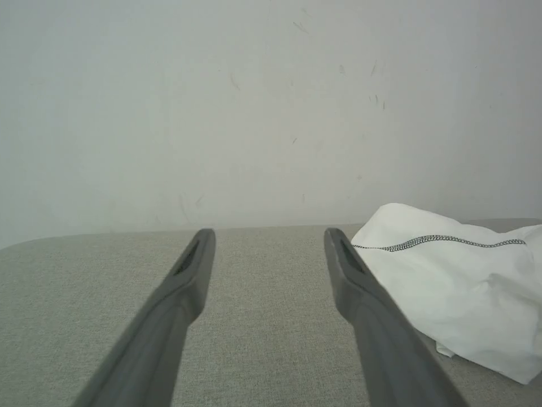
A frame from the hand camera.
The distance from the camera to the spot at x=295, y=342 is twenty-five centimetres.
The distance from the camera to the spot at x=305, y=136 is fifty-seven centimetres.
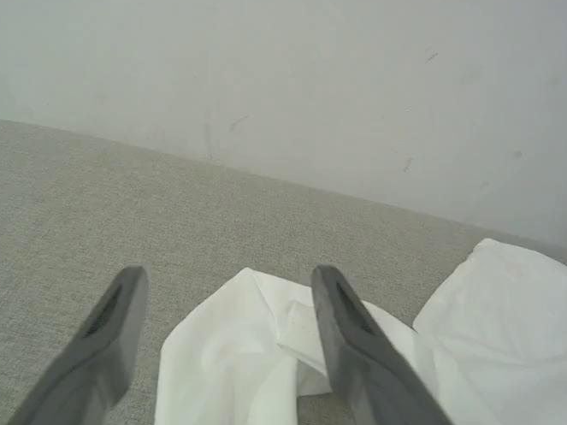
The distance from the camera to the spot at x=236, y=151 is fifty-seven centimetres.
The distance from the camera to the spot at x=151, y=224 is twenty-nine centimetres.
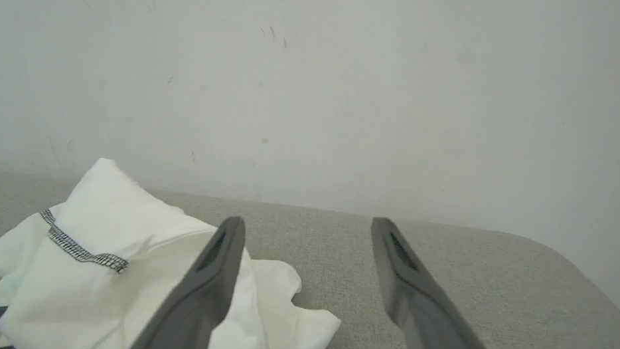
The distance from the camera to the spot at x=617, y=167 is fifty-three centimetres.
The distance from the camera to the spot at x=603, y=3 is forty-three centimetres.
